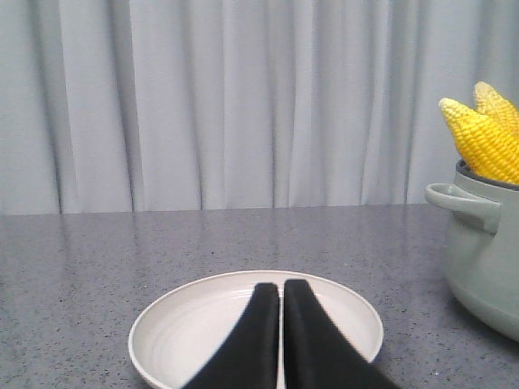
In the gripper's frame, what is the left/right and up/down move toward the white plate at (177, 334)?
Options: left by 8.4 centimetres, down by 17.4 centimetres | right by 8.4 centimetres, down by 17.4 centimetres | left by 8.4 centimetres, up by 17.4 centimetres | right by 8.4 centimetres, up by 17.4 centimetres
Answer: left by 8.4 centimetres, down by 17.4 centimetres
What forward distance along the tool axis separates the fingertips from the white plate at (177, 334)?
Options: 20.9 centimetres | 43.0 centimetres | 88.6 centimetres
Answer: 20.9 centimetres
